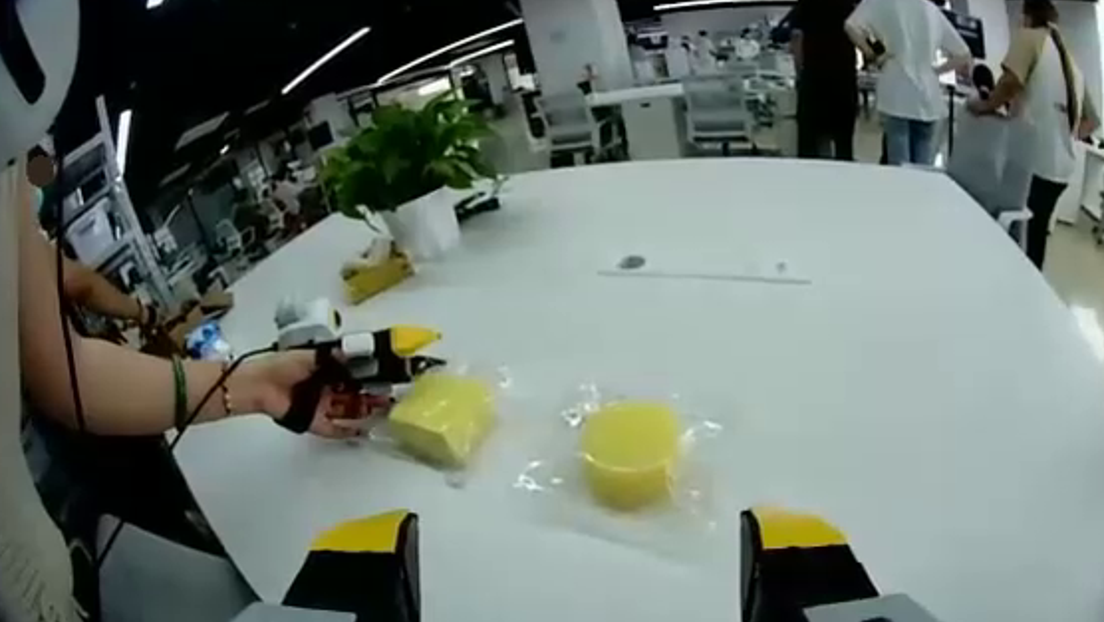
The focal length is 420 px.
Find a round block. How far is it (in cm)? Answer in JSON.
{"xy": [628, 452], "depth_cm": 29.2}
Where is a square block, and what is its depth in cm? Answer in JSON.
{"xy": [441, 418], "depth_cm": 36.0}
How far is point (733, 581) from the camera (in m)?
0.225
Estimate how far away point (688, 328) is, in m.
0.450
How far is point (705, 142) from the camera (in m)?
2.904
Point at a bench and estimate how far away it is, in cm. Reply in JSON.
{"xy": [892, 360], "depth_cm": 33.1}
